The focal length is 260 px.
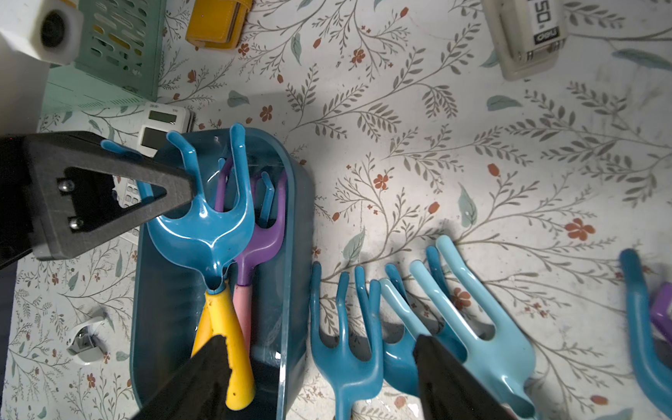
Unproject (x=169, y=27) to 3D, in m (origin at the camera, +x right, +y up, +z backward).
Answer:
(-0.226, 0.231, -0.334)

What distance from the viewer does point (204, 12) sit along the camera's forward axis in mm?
288

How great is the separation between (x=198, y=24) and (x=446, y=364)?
0.379 metres

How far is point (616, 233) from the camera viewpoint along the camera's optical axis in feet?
0.604

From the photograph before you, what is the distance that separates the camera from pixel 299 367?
227 millimetres

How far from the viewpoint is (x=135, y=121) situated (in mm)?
350

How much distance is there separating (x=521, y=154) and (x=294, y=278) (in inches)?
7.76

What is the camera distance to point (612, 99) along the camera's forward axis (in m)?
0.186

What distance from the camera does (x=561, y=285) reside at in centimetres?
19.3

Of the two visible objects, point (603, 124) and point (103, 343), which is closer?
point (603, 124)

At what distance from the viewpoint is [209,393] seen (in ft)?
0.267

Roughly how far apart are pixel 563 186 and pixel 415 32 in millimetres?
165

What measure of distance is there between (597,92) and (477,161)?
3.36 inches

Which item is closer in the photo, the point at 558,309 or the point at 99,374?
the point at 558,309

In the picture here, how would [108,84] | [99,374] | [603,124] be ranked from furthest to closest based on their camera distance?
[99,374]
[108,84]
[603,124]

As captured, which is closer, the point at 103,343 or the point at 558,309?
the point at 558,309

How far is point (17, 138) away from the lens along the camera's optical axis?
13.4 cm

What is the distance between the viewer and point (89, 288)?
14.44 inches

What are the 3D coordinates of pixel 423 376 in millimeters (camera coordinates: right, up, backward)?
(31, -55, -95)

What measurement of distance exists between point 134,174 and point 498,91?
266 mm

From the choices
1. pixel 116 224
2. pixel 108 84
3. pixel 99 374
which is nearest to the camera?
pixel 116 224

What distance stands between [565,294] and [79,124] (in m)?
0.634

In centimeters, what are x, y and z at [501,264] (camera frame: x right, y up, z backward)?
(12.6, -3.9, -20.5)
